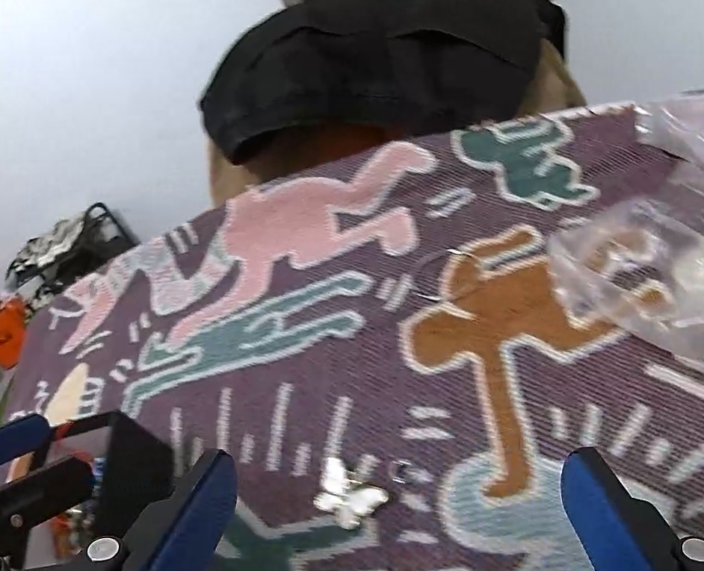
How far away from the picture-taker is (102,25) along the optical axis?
4.246 ft

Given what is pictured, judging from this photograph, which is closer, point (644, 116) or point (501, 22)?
point (644, 116)

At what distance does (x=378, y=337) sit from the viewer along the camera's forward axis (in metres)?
0.30

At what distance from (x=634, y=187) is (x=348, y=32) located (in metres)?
0.42

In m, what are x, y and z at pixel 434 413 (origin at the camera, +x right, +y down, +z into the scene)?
(0.045, 0.071, 0.245)

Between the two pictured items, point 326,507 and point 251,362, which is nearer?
point 326,507

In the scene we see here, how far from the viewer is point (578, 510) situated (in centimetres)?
9.2

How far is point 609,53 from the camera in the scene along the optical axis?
108.2cm

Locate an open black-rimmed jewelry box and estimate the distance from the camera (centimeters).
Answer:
(129, 460), 25.1 centimeters

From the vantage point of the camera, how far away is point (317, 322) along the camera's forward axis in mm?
332

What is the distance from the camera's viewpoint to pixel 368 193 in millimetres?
404

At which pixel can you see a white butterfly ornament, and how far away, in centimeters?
(350, 501), 22.0 centimeters

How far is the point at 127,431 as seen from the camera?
260 mm

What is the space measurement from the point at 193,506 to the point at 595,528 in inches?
3.52

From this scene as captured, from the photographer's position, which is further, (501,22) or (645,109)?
(501,22)

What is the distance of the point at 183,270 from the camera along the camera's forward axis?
1.507 feet

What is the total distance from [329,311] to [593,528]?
0.27m

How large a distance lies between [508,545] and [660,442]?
9.2cm

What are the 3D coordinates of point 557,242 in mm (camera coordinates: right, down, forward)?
(120, -27, 252)

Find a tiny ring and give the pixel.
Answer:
(406, 475)
